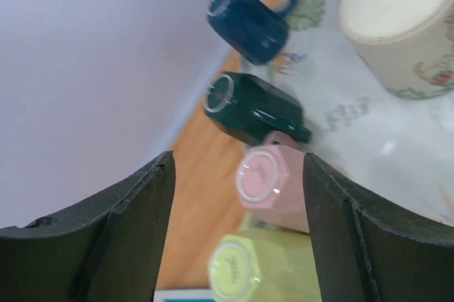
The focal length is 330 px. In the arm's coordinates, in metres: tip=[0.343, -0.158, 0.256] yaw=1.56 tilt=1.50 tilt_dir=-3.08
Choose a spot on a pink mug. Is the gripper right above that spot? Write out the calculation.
Pink mug: pixel (267, 182)
Where the gripper would land: (429, 244)
Error right in the image ≈ -0.082 m
Error up in the image ≈ 0.046 m
Image right, in the arm's axes = (cos(yaw), sin(yaw)) = (cos(1.56), sin(1.56)) = (0.011, 1.000)
Image up, in the arm's axes = (-sin(yaw), cos(yaw)) = (-1.000, 0.011)
Move = error right * image right + error up * image up = -0.082 * (0.011, 1.000) + 0.046 * (-1.000, 0.011) = (-0.047, -0.081) m
New position = tip + move = (0.343, -0.158) + (-0.047, -0.081) = (0.296, -0.239) m
Length of the move = sqrt((-0.047)^2 + (-0.081)^2) = 0.094 m
Lined up (within 0.02 m)? 0.094 >= 0.02, so no
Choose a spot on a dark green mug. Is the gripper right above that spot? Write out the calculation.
Dark green mug: pixel (251, 106)
Where the gripper would land: (429, 244)
Error right in the image ≈ -0.110 m
Error up in the image ≈ 0.148 m
Image right, in the arm's axes = (cos(yaw), sin(yaw)) = (cos(1.56), sin(1.56)) = (0.011, 1.000)
Image up, in the arm's axes = (-sin(yaw), cos(yaw)) = (-1.000, 0.011)
Move = error right * image right + error up * image up = -0.110 * (0.011, 1.000) + 0.148 * (-1.000, 0.011) = (-0.149, -0.108) m
New position = tip + move = (0.343, -0.158) + (-0.149, -0.108) = (0.194, -0.266) m
Length of the move = sqrt((-0.149)^2 + (-0.108)^2) = 0.184 m
Lined up (within 0.02 m)? 0.184 >= 0.02, so no
